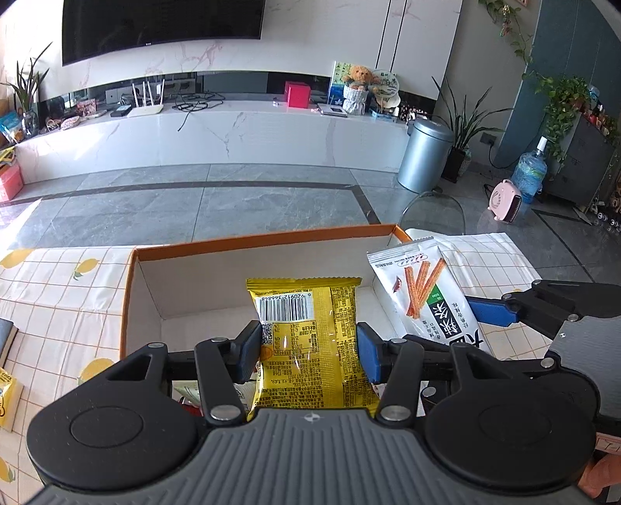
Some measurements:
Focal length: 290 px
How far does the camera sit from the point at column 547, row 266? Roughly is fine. approx. 128 cm
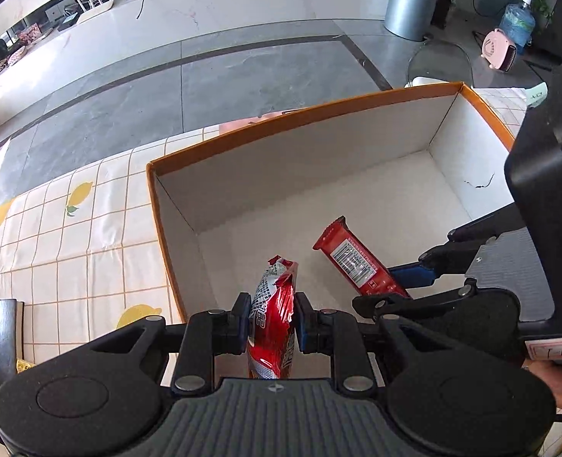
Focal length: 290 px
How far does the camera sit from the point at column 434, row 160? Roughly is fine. approx. 30 cm
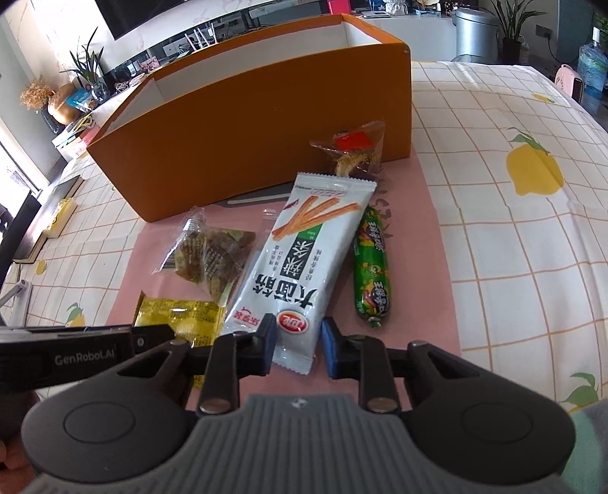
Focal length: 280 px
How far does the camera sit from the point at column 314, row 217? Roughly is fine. approx. 17 cm
